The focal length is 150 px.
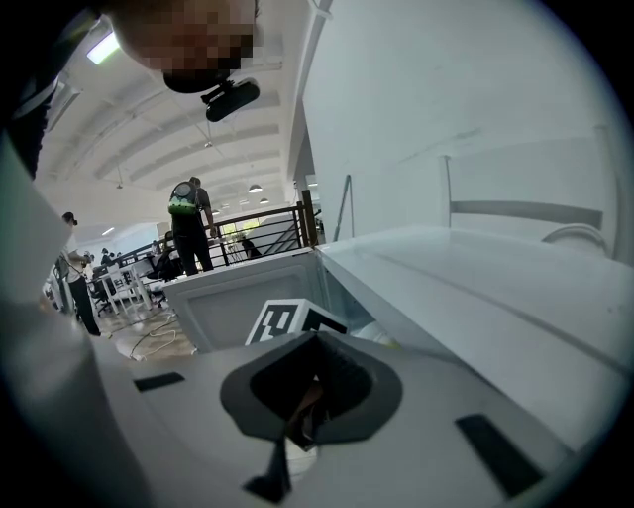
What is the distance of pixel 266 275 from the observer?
0.26 meters

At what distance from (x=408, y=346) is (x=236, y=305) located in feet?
0.96

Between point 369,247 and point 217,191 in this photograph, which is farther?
point 217,191

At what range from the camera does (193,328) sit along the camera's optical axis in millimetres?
252

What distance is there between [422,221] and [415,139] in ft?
0.80

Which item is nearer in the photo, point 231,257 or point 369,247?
point 369,247

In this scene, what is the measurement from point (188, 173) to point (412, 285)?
19.207 ft

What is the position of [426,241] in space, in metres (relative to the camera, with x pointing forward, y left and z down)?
(0.185, -0.151, -0.019)

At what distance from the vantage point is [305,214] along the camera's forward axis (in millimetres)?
2398

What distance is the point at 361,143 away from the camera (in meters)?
0.58

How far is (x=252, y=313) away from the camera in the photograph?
274mm

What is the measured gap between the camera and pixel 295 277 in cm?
27.5

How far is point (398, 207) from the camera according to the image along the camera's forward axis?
476mm

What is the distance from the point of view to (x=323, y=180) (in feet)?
3.87

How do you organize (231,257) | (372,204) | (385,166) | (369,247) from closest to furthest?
(369,247)
(385,166)
(372,204)
(231,257)

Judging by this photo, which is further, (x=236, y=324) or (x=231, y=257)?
(x=231, y=257)

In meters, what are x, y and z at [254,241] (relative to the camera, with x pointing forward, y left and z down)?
(2.460, 1.125, -0.226)

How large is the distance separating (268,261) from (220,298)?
0.12 meters

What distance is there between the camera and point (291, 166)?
3033 mm

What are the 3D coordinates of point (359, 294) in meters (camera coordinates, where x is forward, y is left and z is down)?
(0.125, -0.034, 0.034)

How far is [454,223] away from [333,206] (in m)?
0.90

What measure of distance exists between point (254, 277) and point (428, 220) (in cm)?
46.4

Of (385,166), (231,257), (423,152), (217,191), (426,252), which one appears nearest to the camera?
(426,252)
